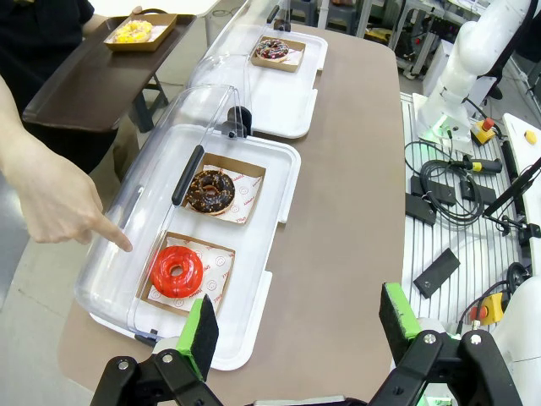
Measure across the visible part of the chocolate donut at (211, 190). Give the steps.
True size ≈ 9.0 cm
Opposite edges: (202, 213), (220, 171)
Size in the image = sqrt((220 - 202)^2 + (213 - 171)^2) = 46 px
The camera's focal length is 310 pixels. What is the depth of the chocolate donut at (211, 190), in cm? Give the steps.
Depth = focal length * true size / size in the image = 310 * 9.0 / 46 = 60.7 cm
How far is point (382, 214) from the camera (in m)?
0.61
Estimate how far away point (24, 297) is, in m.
1.23
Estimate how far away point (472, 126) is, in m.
0.92
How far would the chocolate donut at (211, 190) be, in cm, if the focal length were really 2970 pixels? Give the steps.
Depth = focal length * true size / size in the image = 2970 * 9.0 / 46 = 581.1 cm
